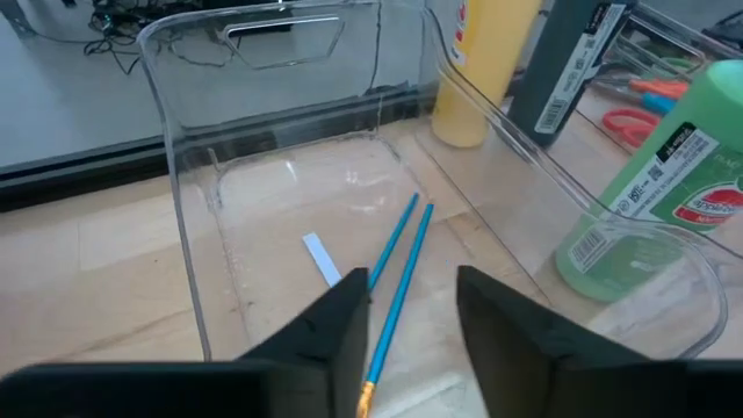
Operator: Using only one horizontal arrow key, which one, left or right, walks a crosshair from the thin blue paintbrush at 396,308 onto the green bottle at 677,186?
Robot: Right
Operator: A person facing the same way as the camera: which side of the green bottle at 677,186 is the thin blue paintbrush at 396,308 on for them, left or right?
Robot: Left
